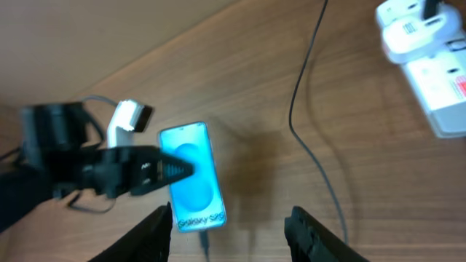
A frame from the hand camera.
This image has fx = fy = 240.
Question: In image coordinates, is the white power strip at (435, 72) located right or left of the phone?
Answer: Right.

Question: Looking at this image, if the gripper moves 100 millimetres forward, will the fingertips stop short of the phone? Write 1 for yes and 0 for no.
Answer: 1

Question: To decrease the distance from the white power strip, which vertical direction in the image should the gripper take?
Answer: Up.

